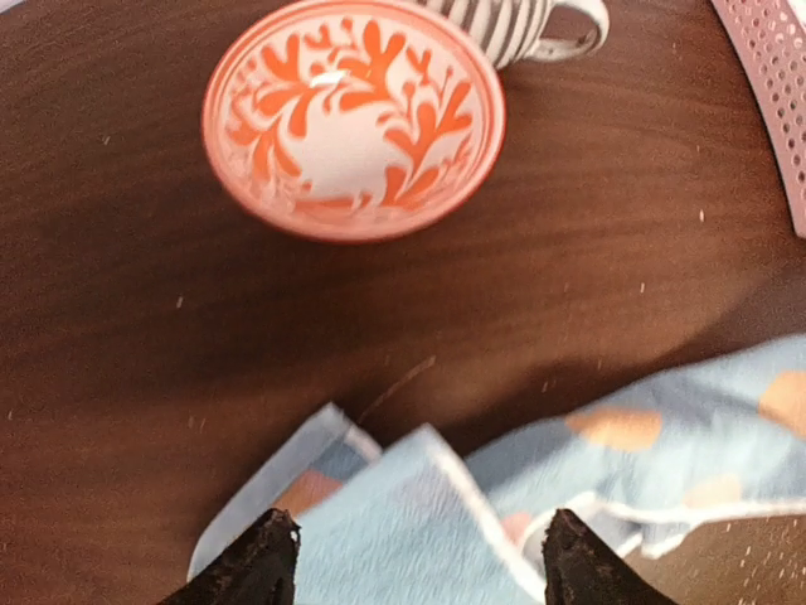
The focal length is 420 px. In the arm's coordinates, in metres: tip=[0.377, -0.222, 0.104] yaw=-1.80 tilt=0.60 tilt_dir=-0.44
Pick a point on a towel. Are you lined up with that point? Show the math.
Towel: at (409, 523)
Where the gripper would land if lowered vertically: (394, 479)
Offset right in the picture: about 0.006 m
Offset up in the picture: about -0.019 m
Picture right, in the arm's axes = (cos(yaw), sin(yaw)) = (cos(-1.80), sin(-1.80)) = (-0.227, -0.974)
Picture up, in the arm's axes = (-sin(yaw), cos(yaw)) = (0.974, -0.227)
Move = offset right * picture right + offset up * picture up = 0.006 * (-0.227, -0.974) + (-0.019) * (0.974, -0.227) = (-0.020, -0.002) m
New position = tip + move = (0.377, -0.222) + (-0.020, -0.002) = (0.357, -0.224) m
Distance to move = sqrt((-0.020)^2 + (-0.002)^2) = 0.02010 m
Lined up (within 0.02 m)? 0.02010 >= 0.02, so no
